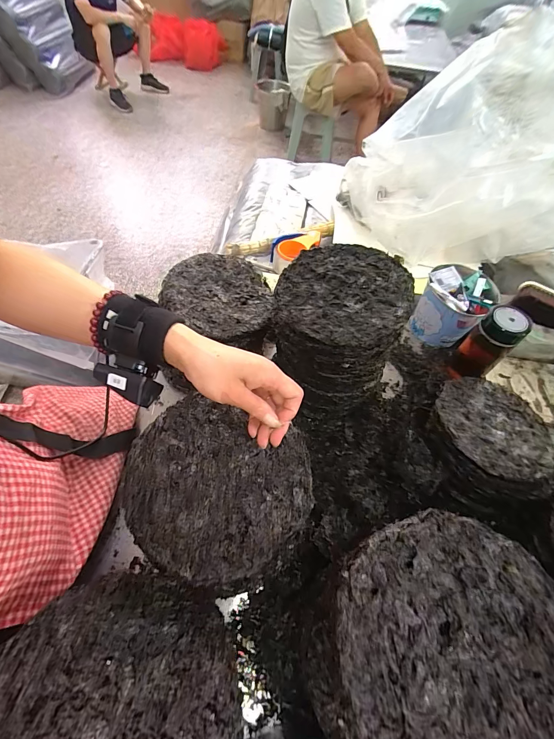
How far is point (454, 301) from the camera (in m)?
0.706
